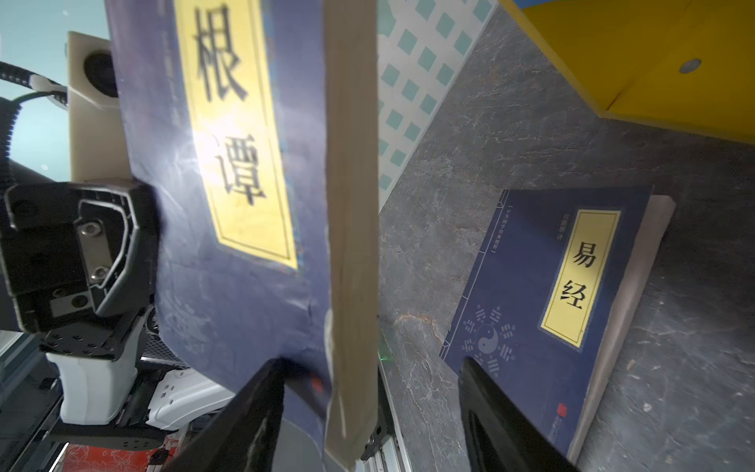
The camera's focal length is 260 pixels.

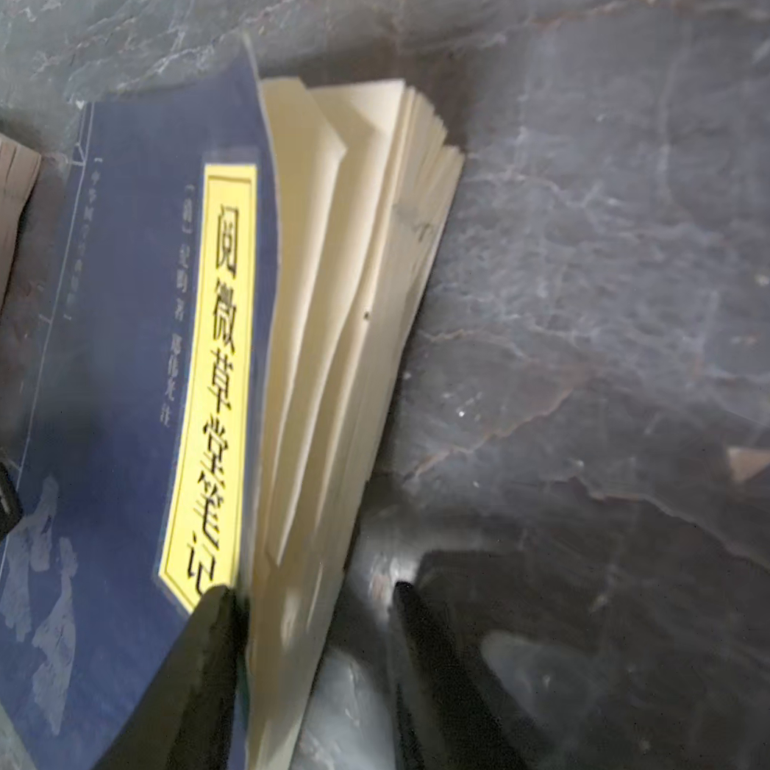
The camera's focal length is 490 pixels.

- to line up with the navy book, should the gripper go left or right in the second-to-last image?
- Right
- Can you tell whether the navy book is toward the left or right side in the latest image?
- Left
